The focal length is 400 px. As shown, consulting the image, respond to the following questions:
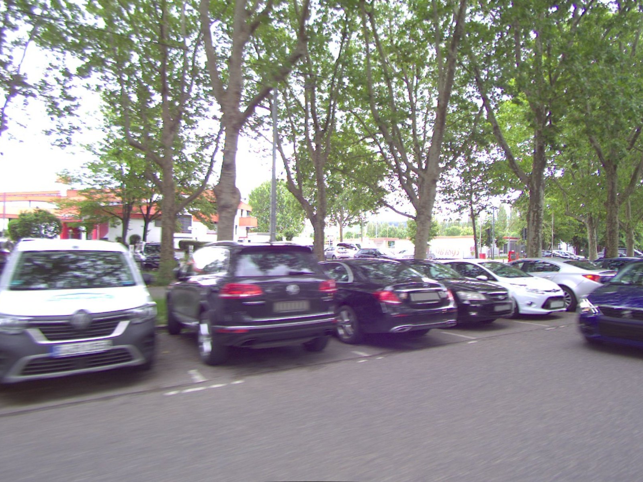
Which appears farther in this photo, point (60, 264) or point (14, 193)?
point (14, 193)

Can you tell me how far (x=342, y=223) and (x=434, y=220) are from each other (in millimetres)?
12323

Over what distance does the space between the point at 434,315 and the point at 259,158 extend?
18893mm

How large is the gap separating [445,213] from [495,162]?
19.8 ft

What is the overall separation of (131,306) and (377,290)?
143 inches

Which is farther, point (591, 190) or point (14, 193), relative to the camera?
point (14, 193)

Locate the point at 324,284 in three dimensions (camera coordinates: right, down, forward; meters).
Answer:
(0.04, 0.60, 5.65)

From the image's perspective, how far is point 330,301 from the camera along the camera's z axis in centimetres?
535

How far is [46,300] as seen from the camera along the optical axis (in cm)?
423

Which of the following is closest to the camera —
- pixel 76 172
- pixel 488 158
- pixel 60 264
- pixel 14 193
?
pixel 60 264

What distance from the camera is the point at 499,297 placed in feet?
26.8

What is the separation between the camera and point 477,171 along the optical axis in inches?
1129

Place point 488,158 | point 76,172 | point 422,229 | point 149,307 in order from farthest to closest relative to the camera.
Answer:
point 76,172, point 488,158, point 422,229, point 149,307

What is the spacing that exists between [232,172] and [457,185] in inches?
973

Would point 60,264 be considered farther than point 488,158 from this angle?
No

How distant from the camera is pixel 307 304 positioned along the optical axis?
5370mm

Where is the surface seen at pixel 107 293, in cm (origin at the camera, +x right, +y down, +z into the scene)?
(-257, 61, 470)

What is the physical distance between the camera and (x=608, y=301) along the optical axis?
653 cm

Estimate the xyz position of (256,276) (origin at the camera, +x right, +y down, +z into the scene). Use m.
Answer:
(-0.84, 0.44, 5.17)

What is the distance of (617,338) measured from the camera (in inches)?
272

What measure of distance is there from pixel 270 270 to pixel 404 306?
244cm

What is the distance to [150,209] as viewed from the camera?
42.6m

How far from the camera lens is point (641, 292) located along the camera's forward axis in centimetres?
633
